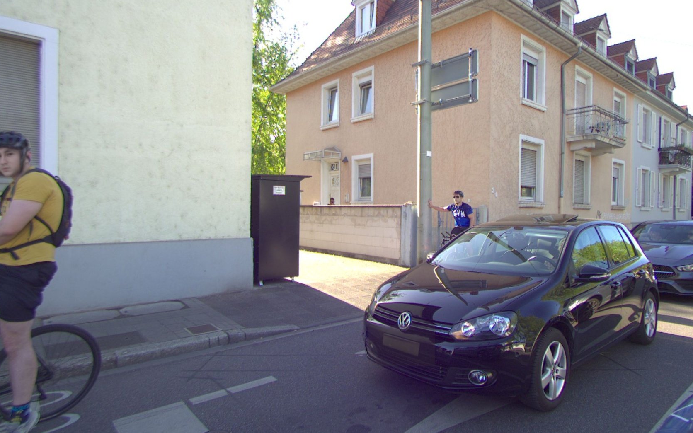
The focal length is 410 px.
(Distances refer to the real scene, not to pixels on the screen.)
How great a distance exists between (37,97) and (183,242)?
2639 mm

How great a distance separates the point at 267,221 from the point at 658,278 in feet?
23.3

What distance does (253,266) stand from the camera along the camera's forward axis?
7216 mm

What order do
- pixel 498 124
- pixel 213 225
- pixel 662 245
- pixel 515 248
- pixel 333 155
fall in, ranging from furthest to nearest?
pixel 333 155, pixel 498 124, pixel 662 245, pixel 213 225, pixel 515 248

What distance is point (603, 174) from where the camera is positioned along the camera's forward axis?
17.5 metres

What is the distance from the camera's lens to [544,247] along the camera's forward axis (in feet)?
18.9

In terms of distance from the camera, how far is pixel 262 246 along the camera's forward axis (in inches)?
294

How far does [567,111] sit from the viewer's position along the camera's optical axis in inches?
591

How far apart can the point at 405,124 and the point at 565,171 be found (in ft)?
19.9

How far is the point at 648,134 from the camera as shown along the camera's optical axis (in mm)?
21893

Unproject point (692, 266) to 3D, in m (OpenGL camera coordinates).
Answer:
(6.15, -0.86, -7.22)

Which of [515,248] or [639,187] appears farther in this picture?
[639,187]

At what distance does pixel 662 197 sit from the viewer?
75.8 feet

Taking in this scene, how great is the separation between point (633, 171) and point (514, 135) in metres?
11.3

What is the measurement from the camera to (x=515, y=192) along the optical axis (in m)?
12.9

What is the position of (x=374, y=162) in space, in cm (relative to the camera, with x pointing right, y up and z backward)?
(108, 203, -1586)

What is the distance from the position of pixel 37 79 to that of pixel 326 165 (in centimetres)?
1351

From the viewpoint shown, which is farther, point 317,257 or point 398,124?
point 398,124

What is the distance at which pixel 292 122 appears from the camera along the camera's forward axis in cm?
2050

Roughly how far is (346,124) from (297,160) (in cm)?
395

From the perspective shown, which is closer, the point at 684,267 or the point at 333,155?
the point at 684,267

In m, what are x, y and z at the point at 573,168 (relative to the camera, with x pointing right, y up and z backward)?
(8.70, 1.78, -15.61)

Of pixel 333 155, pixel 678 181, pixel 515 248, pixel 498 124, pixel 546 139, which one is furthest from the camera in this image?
pixel 678 181
